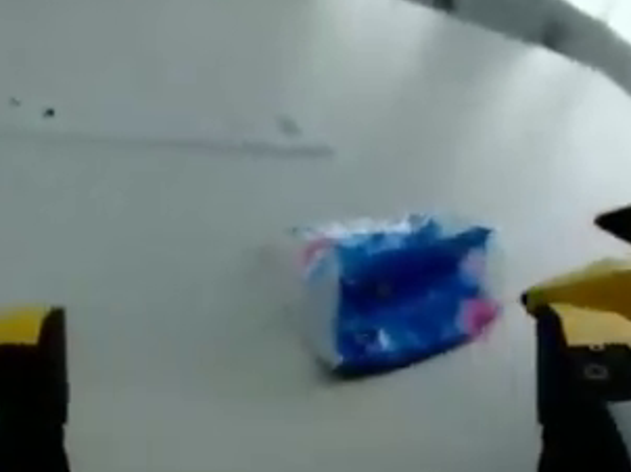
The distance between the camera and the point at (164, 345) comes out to 20.1 cm.
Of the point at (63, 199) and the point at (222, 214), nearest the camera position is the point at (63, 199).
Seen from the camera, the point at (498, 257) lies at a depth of 34.1 cm.
